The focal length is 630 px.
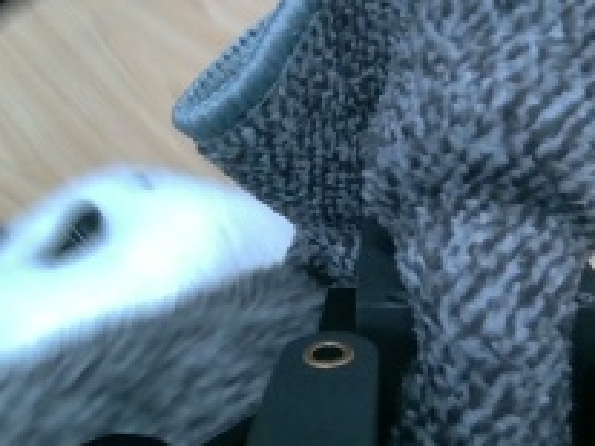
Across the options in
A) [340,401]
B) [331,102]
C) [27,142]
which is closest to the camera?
[340,401]

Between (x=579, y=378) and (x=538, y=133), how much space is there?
3.0 centimetres

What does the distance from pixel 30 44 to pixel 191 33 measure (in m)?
0.114

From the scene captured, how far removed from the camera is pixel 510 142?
0.070 meters

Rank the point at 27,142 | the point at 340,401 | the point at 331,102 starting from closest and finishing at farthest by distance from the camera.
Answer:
the point at 340,401 < the point at 331,102 < the point at 27,142

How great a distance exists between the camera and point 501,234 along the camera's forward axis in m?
0.071

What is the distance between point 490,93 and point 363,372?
0.117 feet

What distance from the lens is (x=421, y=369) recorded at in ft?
0.238

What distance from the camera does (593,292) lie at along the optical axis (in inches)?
2.95

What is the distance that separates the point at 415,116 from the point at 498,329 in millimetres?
28

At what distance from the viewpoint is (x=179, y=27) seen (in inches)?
16.27

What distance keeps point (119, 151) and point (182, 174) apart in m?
0.046

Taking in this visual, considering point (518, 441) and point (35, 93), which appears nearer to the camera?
point (518, 441)

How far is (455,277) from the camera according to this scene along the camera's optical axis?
0.071 metres

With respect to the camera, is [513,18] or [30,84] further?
[30,84]

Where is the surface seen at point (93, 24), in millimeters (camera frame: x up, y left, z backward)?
(131, 131, -437)

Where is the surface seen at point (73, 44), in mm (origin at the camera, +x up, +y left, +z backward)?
(116, 142, -433)

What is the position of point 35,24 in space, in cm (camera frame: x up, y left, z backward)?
(13.4, 17.2, -45.5)

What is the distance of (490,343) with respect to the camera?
0.068 meters

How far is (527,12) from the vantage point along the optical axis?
0.236 feet

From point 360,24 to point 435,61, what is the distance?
20mm

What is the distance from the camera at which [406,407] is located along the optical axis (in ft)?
0.238

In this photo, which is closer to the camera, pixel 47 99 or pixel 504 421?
pixel 504 421
